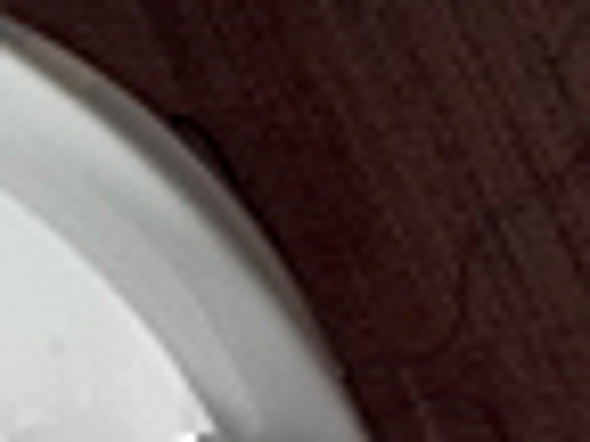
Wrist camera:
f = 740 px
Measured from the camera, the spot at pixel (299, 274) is 97.1 cm away.
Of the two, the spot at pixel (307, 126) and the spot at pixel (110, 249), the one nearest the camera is the spot at pixel (110, 249).
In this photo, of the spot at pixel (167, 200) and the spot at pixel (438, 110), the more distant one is the spot at pixel (438, 110).
